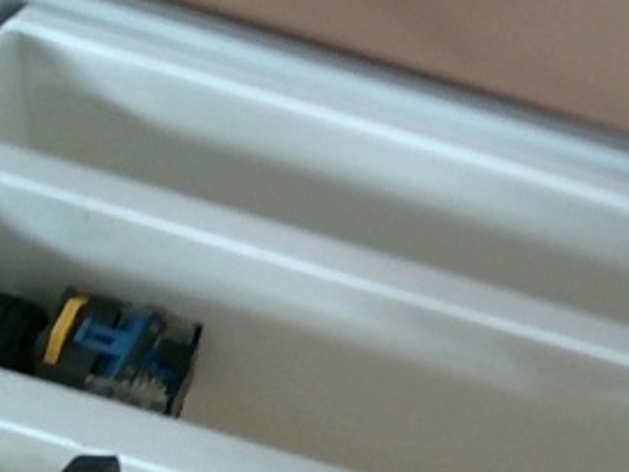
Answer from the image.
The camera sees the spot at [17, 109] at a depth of 31.3cm.
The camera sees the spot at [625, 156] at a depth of 28.1cm.
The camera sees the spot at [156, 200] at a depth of 25.1cm.
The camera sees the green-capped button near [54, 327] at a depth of 26.5cm.
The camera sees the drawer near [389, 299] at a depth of 24.2cm.
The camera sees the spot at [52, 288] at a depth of 28.1cm.
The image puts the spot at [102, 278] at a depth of 27.1cm.
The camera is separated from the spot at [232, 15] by 30.5cm.
